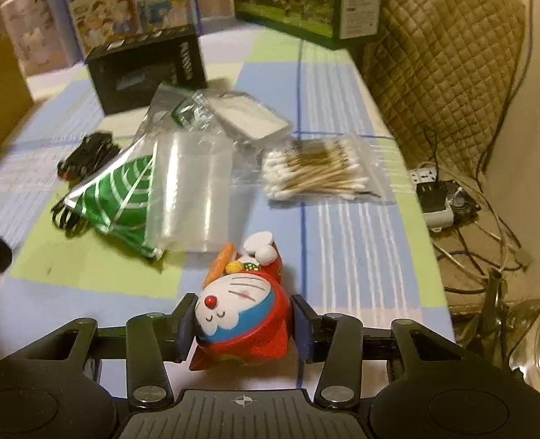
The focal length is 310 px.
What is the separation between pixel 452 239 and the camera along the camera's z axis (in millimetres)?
603

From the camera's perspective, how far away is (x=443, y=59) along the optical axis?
1.857ft

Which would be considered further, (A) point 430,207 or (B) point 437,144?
(B) point 437,144

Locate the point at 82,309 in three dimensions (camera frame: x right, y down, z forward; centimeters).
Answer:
(-12.0, 5.8, 17.6)

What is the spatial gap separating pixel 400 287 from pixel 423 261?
2.9cm

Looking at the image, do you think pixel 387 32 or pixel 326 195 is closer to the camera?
pixel 326 195

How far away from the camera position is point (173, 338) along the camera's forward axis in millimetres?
91

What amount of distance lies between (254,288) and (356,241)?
0.363 ft

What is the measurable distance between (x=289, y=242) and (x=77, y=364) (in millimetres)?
164

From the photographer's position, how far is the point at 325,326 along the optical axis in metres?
0.100

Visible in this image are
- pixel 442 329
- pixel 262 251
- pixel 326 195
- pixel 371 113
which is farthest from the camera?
pixel 371 113

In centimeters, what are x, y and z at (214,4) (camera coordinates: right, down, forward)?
(-11.3, -47.7, 58.5)

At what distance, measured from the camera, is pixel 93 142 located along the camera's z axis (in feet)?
0.864

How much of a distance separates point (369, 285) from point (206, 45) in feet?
1.507

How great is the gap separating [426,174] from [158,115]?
59.1 centimetres

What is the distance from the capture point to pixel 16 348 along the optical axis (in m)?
0.151

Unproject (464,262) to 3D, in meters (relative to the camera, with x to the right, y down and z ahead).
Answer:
(0.400, 0.085, 0.567)

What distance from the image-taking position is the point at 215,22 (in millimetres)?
561

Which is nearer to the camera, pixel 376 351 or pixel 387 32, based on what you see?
pixel 376 351

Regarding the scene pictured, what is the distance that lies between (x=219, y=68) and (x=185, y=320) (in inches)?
15.05

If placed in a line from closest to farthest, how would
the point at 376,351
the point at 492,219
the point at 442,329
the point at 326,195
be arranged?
the point at 376,351 → the point at 442,329 → the point at 326,195 → the point at 492,219

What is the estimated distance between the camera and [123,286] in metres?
0.189

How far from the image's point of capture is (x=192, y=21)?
0.477 metres
